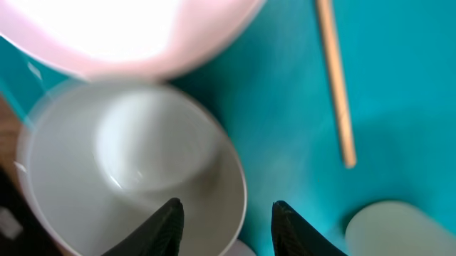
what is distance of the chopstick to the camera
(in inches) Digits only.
5.1
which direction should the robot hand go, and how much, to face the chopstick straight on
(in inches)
right 2.2, then up 2.6
